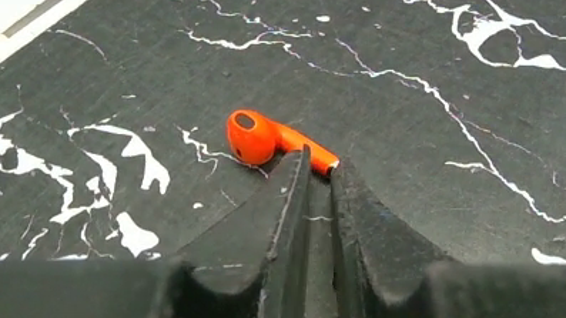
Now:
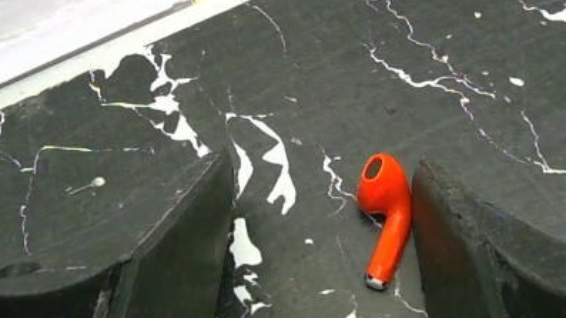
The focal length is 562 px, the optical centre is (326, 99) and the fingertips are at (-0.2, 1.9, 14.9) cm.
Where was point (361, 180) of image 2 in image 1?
[234, 134]
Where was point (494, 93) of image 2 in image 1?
[308, 33]
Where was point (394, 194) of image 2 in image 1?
[270, 134]
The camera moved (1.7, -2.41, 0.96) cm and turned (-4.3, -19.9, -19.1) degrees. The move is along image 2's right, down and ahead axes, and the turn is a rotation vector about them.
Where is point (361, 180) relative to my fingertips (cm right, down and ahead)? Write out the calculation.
Match in image 1: (234, 134)
Lens distortion: small
Without the rotation = (234, 134) rotated by (4.3, 19.9, 19.1) degrees = (428, 93)
Disparity in y = 93 - 180 = -87 px
Pixels from centre = 93 - 99 = -6 px
Depth = (focal length * move down - pixels from centre * move ahead) / disparity = (562 * (-2.41) - (-6) * 0.96) / (-87) = (-1354.42 - (-5.76)) / (-87) = -1348.66 / (-87) = 15.5 cm
Right of the camera = (x - centre x) * depth / focal length = (361 - 326) * 15.5 / 562 = 1.0 cm
Down from the camera = (y - centre y) * depth / focal length = (180 - 99) * 15.5 / 562 = 2.2 cm
Offset = (right, down, depth) - fingertips = (1.0, 2.2, 15.5) - (-0.2, 1.9, 14.9) = (1.2, 0.3, 0.6) cm
Between the fingers? yes
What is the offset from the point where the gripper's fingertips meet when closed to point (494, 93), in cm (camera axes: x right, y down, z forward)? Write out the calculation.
Match in image 1: (308, 33)
Lens distortion: small
Without the rotation = (308, 33) rotated by (4.3, 19.9, 19.1) degrees = (539, 17)
Disparity in y = 17 - 93 = -76 px
Pixels from centre = 17 - 99 = -82 px
Depth = (focal length * move down - pixels from centre * move ahead) / disparity = (562 * (-2.41) - (-82) * 0.96) / (-76) = (-1354.42 - (-78.72)) / (-76) = -1275.7 / (-76) = 16.8 cm
Right of the camera = (x - centre x) * depth / focal length = (494 - 326) * 16.8 / 562 = 5.0 cm
Down from the camera = (y - centre y) * depth / focal length = (93 - 99) * 16.8 / 562 = -0.2 cm
Offset = (right, down, depth) - fingertips = (5.0, -0.2, 16.8) - (-0.2, 1.9, 14.9) = (5.2, -2.1, 1.9) cm
Between the fingers? no
